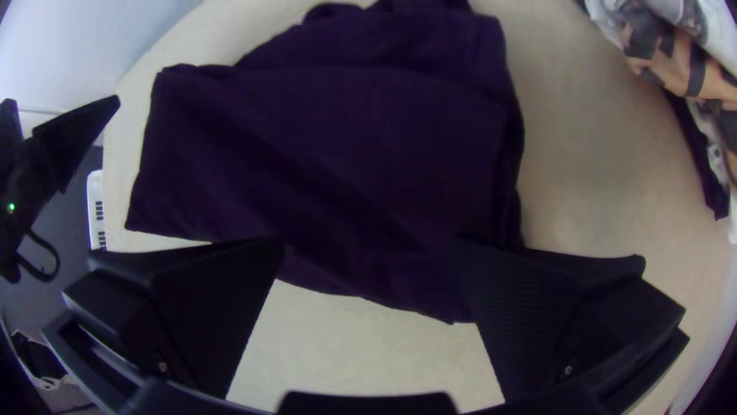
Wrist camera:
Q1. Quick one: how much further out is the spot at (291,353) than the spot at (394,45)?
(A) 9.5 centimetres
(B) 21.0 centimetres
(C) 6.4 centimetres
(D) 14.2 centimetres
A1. (C) 6.4 centimetres

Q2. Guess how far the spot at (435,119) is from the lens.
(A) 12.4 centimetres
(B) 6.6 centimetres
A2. (A) 12.4 centimetres

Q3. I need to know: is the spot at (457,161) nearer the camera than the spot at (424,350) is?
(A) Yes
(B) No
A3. (A) Yes

